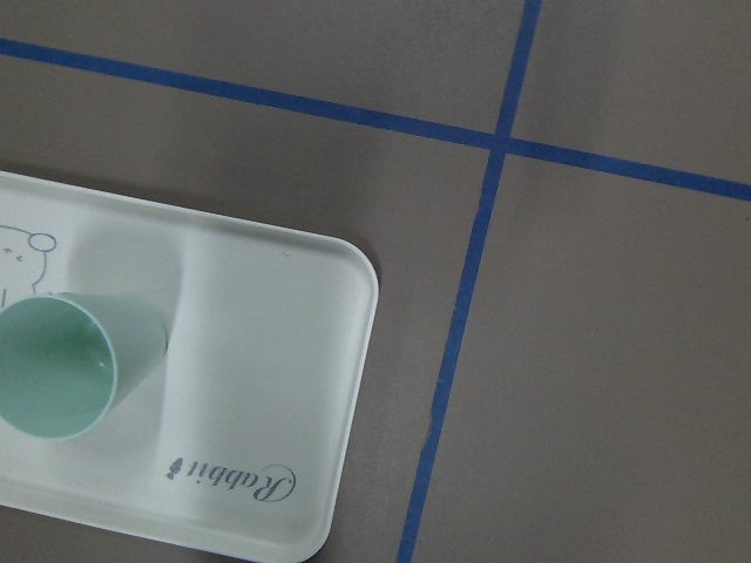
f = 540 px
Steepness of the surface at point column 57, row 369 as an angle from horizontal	72 deg
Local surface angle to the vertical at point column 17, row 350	13 deg
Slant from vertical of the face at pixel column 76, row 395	13 deg
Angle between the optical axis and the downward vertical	5 deg
